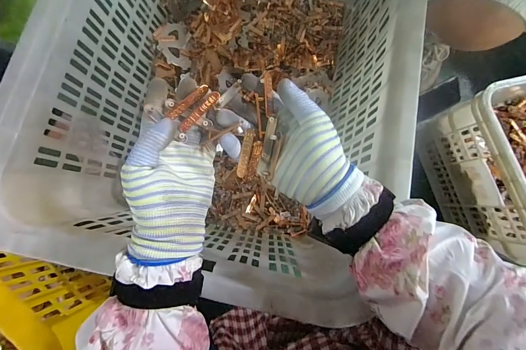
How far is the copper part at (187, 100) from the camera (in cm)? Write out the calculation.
Endpoints: (167, 118), (206, 85)
Physical size ≈ 5.6 cm
Apparent size = sqrt((206 - 167)^2 + (118 - 85)^2) = 51 px
Focal length ≈ 290 px
Depth = focal length * physical size / apparent size = 290 * 5.6 / 51 = 31.8 cm
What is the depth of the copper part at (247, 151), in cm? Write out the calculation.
Endpoints: (250, 129), (240, 178)
Physical size ≈ 5.8 cm
Apparent size = sqrt((250 - 240)^2 + (178 - 129)^2) = 50 px
Depth = focal length * physical size / apparent size = 290 * 5.8 / 50 = 33.6 cm
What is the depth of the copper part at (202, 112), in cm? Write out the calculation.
Endpoints: (218, 93), (181, 131)
Physical size ≈ 5.9 cm
Apparent size = sqrt((218 - 181)^2 + (131 - 93)^2) = 53 px
Depth = focal length * physical size / apparent size = 290 * 5.9 / 53 = 32.3 cm
